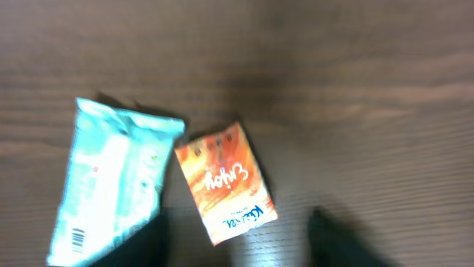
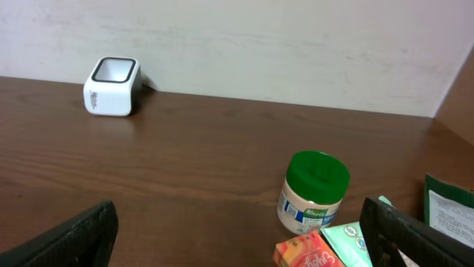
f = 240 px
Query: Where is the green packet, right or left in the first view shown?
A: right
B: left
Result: B
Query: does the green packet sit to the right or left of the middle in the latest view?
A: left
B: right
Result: B
